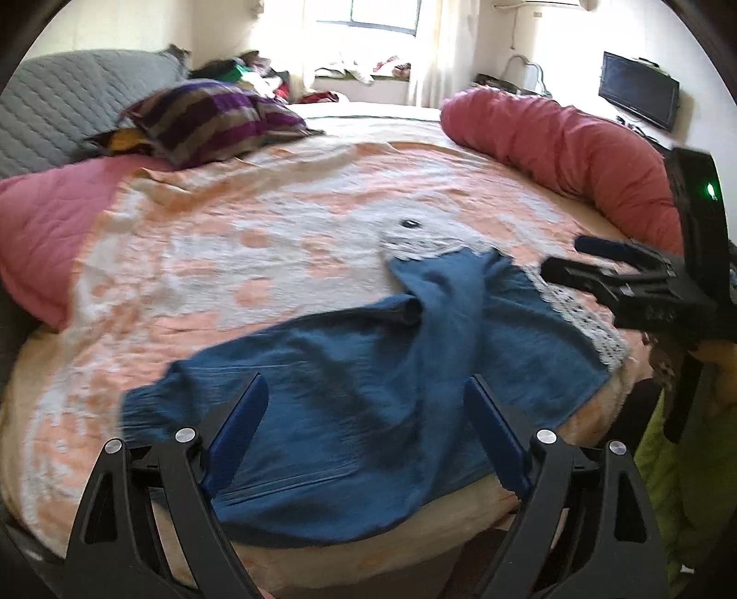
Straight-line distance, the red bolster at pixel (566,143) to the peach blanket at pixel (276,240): 79.7 centimeters.
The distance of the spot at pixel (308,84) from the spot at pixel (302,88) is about 8.3 centimeters.
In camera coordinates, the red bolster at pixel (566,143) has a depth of 54.9 centimeters.
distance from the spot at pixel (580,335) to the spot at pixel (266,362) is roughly 34.1 centimeters
